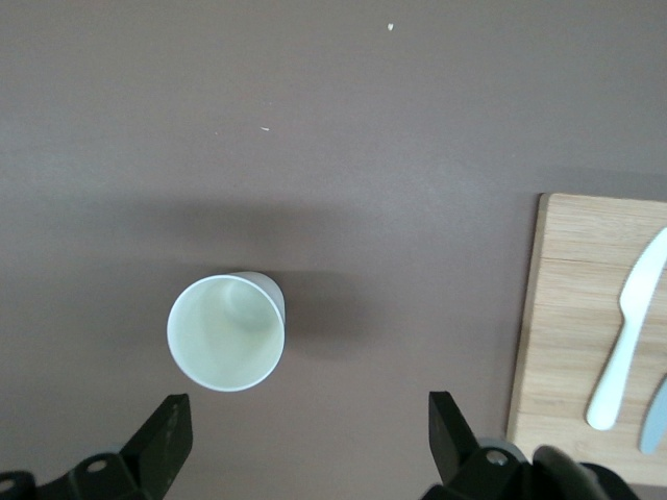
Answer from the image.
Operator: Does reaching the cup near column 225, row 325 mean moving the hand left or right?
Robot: left
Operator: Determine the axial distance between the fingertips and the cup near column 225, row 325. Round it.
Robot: ~16 cm
